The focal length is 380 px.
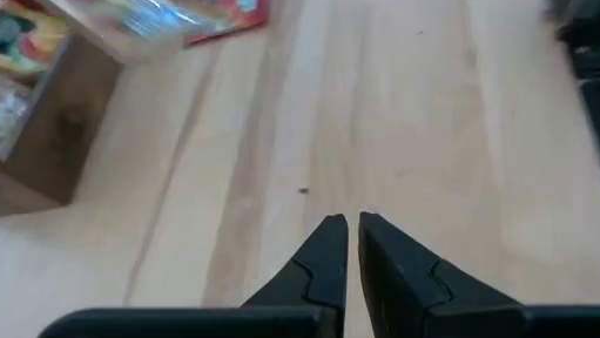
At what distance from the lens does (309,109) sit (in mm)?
229

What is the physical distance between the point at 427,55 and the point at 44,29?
27.8 cm

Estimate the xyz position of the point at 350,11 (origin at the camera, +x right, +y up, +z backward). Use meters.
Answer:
(0.036, 0.111, -0.263)

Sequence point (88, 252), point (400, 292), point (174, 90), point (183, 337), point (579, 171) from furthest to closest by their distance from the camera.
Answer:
point (174, 90), point (88, 252), point (579, 171), point (400, 292), point (183, 337)

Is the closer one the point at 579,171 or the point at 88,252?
the point at 579,171

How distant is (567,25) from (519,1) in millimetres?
49

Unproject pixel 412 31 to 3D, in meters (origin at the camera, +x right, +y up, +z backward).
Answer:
(0.071, 0.087, -0.235)

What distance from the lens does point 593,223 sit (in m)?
0.151

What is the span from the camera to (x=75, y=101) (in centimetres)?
26.9

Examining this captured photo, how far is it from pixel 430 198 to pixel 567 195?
57 millimetres

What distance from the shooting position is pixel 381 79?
0.734ft

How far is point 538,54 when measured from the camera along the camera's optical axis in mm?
198

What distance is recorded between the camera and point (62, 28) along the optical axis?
0.292m

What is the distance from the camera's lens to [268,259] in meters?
0.189

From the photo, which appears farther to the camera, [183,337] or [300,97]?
[300,97]

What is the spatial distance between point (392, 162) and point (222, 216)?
0.314 feet

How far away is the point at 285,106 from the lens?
236 mm

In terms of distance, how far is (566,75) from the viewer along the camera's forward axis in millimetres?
187

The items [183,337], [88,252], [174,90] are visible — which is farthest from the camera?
[174,90]

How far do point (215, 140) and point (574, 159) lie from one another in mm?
193

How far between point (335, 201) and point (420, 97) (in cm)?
7.6

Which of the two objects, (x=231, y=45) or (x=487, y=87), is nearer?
(x=487, y=87)

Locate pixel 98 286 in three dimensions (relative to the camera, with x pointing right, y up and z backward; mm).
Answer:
(-110, -64, -213)
